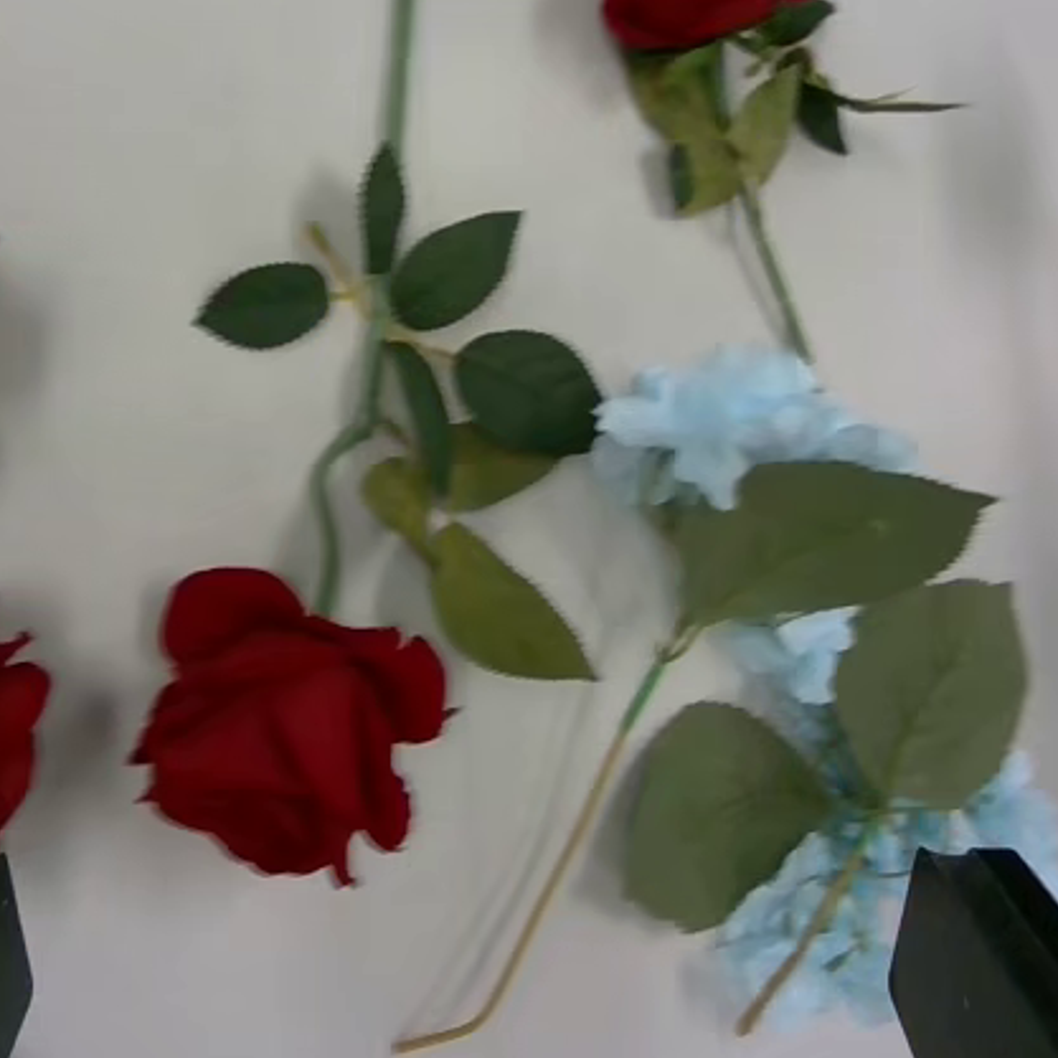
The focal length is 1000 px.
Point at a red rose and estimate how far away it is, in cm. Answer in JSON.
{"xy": [280, 734], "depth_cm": 26.9}
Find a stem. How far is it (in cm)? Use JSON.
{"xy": [686, 640], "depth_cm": 41.3}
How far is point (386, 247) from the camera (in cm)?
35.3
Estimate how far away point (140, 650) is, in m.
0.316
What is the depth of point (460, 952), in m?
0.358
